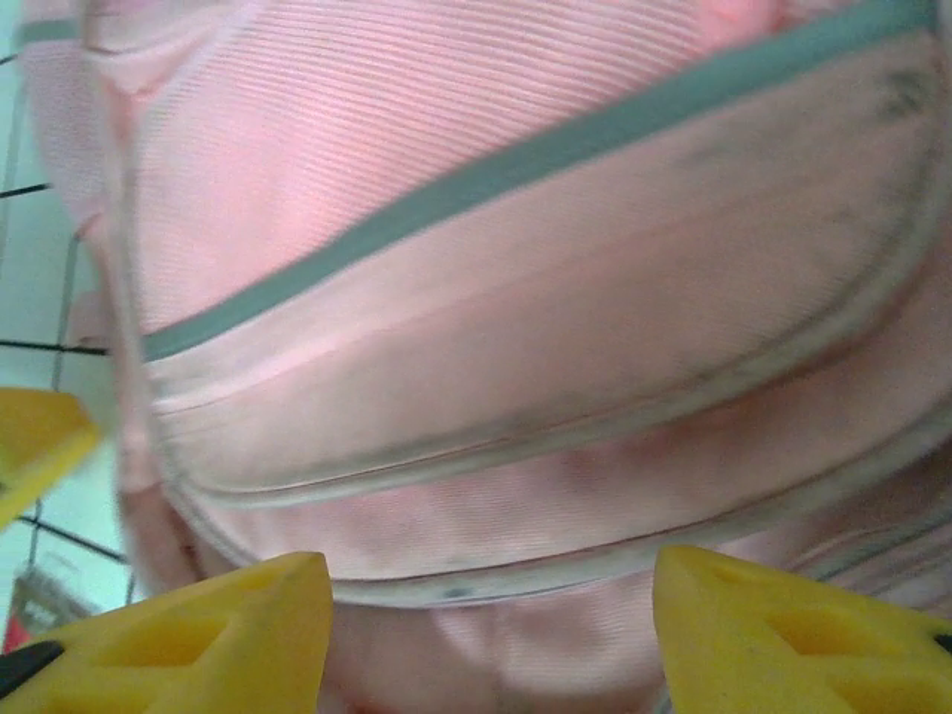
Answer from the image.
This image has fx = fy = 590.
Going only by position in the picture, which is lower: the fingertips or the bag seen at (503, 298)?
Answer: The fingertips are lower in the picture.
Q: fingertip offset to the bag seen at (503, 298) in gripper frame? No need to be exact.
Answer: Right 0 inches, up 1 inch, forward 2 inches.
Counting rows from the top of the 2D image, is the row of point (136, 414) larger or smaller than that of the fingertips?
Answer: The row number is smaller for point (136, 414).
